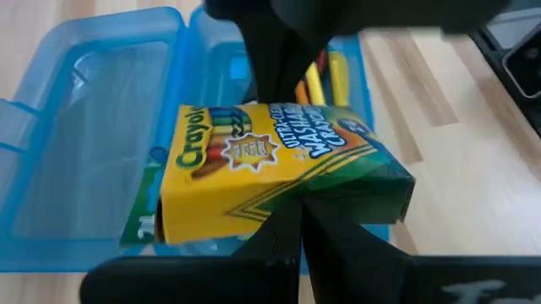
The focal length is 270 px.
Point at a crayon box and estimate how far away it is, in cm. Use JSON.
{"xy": [258, 154], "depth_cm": 10.2}
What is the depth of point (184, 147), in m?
0.108
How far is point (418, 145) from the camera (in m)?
0.209
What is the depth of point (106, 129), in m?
0.220
